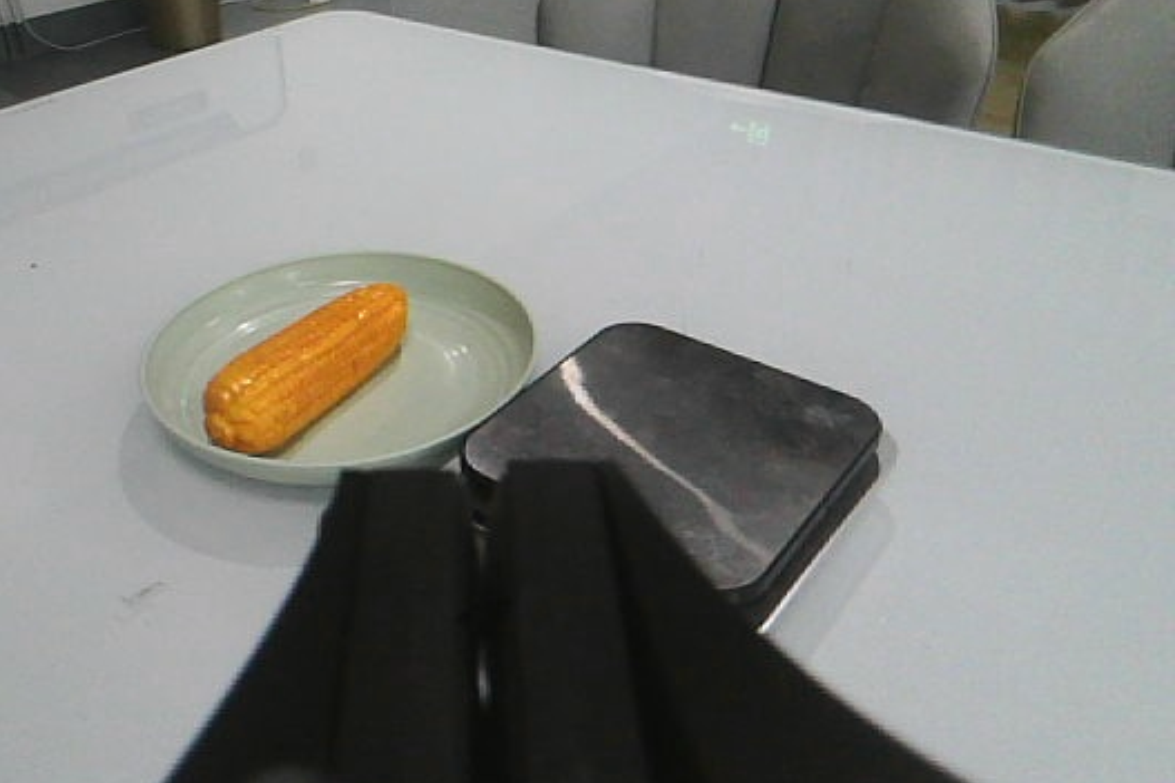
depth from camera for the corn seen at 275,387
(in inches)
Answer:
approximately 19.6 inches
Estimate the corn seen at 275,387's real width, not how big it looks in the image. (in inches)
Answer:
approximately 1.7 inches
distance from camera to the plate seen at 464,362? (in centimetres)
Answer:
approximately 57.1 centimetres
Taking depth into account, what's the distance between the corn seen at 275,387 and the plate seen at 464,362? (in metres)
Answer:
approximately 0.114 metres
